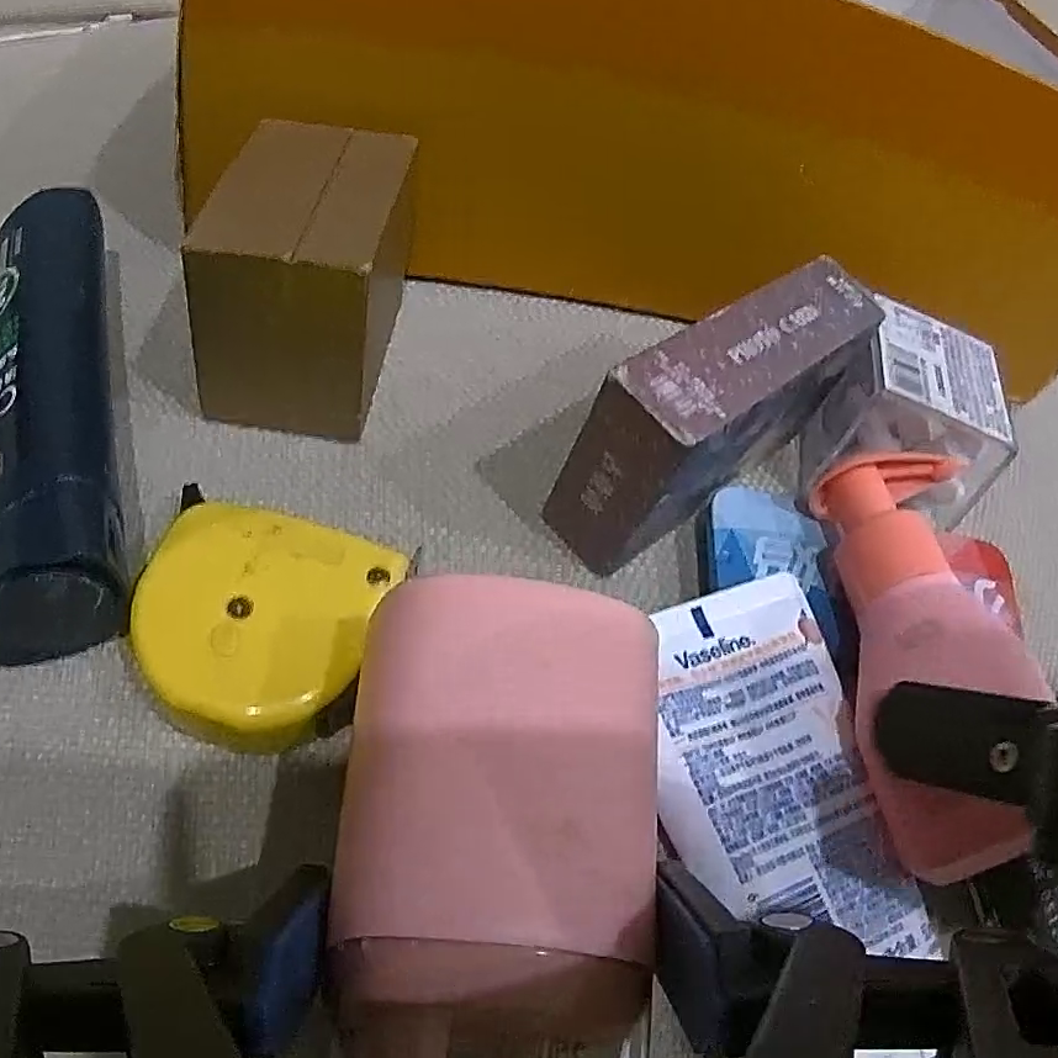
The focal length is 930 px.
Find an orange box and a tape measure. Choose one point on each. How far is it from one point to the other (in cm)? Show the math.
Orange box: at (662, 78), depth ≈ 19.7 cm
Tape measure: at (250, 607), depth ≈ 20.2 cm
Offset across the image ≈ 16.7 cm
Depth offset = 20.2 − 19.7 = 0.5 cm
Distance = √(offset across the image² + depth offset²) = √(16.7² + 0.5²) = 16.7 cm
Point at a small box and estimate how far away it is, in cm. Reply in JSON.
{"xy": [292, 250], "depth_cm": 19.5}
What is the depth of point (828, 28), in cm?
17.8
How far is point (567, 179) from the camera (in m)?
0.23
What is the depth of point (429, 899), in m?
0.13
